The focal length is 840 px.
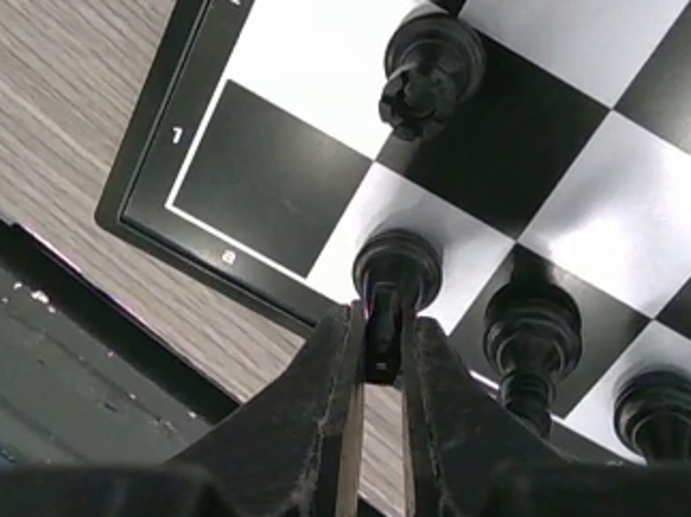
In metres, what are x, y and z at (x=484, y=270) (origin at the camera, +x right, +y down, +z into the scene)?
(0.028, 0.002, 0.164)

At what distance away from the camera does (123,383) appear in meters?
0.223

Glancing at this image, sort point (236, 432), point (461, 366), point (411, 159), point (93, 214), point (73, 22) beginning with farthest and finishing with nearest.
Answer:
point (93, 214) → point (73, 22) → point (411, 159) → point (461, 366) → point (236, 432)

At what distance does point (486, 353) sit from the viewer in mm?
166

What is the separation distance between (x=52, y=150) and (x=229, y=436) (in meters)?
0.124

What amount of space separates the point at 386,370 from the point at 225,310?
0.067m

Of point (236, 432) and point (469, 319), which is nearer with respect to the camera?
point (236, 432)

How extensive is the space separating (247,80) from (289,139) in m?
0.014

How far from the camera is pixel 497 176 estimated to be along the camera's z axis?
0.154m

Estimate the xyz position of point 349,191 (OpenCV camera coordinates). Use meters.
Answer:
(0.001, -0.013, 0.162)

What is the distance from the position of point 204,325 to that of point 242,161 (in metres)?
0.058

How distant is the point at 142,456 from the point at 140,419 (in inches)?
0.50

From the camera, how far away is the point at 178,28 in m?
0.156

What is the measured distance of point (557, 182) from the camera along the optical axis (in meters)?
0.152

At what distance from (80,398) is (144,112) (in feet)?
0.318

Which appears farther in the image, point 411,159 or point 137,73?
point 137,73

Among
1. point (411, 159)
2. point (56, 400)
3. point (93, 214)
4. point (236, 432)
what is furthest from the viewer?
point (56, 400)

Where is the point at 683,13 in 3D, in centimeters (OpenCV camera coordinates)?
(5.5, -4.0, 13.2)

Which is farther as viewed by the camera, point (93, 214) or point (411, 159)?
point (93, 214)

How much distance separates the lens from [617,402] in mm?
169

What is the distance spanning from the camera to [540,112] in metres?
0.146

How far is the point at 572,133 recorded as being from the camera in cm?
14.7

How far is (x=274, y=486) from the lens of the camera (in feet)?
0.244
